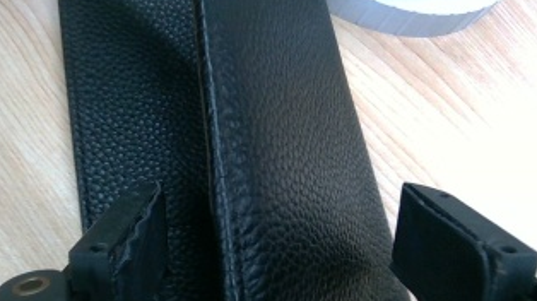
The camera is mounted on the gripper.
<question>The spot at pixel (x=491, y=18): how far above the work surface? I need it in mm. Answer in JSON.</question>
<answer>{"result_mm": 0}</answer>
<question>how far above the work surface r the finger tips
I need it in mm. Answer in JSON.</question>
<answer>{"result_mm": 22}</answer>
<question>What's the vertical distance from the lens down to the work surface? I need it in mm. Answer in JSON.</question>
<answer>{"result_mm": 127}</answer>
